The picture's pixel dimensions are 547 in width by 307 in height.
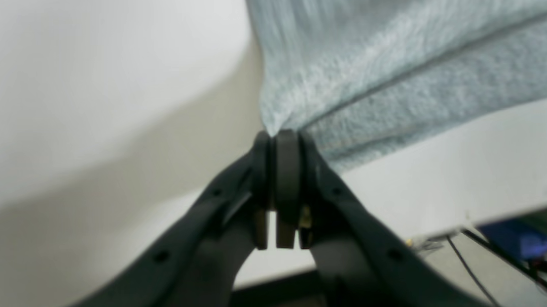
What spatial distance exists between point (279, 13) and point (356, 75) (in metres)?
0.06

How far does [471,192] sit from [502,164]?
0.03m

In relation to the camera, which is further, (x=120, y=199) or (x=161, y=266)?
(x=120, y=199)

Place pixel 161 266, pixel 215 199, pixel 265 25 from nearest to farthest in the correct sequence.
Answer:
pixel 161 266 → pixel 215 199 → pixel 265 25

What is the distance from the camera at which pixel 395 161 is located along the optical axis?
7.59 inches

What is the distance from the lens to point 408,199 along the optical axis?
0.639 feet

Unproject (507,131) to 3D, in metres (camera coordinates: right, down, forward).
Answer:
(0.161, -0.015, 0.184)

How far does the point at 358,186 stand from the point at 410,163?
0.04 meters

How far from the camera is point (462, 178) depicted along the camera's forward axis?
0.631 ft

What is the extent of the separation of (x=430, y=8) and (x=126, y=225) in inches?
9.40

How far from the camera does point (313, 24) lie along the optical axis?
0.521ft

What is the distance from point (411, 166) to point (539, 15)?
0.390 ft

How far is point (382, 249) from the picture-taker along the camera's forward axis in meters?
0.06

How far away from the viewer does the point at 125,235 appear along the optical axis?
0.20m

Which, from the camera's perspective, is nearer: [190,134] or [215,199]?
[215,199]

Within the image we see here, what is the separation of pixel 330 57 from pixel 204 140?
9.2 centimetres

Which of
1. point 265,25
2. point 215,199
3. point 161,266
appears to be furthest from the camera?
point 265,25

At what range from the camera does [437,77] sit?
16.1cm

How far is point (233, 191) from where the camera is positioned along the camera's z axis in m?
0.09

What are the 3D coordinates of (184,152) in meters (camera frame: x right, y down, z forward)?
(-0.058, 0.000, 0.182)

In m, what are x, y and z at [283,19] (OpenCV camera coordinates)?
(0.006, -0.075, 0.157)

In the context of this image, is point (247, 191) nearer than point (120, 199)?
Yes

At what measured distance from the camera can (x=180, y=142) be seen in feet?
0.59
